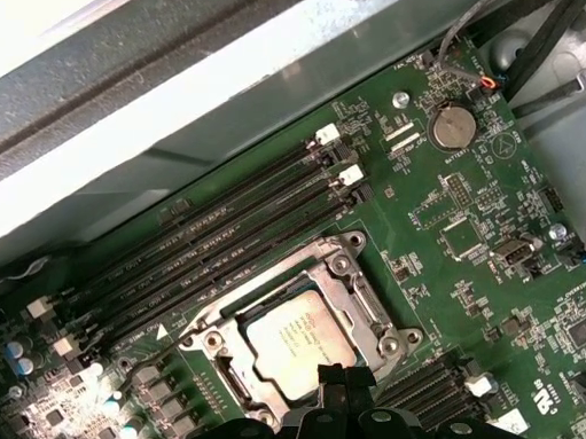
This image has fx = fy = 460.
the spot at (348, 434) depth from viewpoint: 0.11 meters
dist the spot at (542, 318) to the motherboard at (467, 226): 0.06 meters
